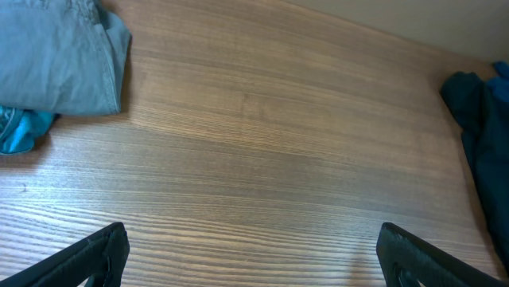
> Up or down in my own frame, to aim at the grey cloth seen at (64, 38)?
up
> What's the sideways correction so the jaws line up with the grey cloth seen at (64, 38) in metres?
left: 0.237 m
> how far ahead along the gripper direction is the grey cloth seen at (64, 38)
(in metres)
0.272 m
